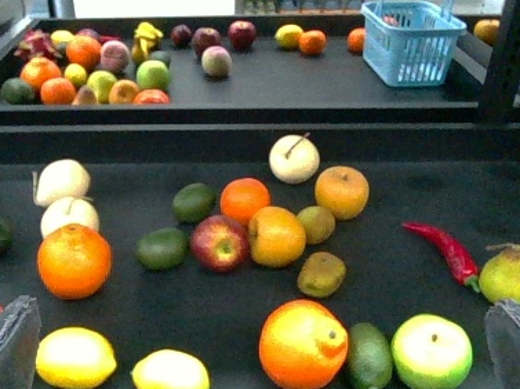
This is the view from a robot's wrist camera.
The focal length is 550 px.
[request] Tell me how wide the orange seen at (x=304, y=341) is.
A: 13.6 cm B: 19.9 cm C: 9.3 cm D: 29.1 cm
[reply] C
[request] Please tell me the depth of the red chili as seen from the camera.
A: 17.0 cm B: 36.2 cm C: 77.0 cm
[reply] C
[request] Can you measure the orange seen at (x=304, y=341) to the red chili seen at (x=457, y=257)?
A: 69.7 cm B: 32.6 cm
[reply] B
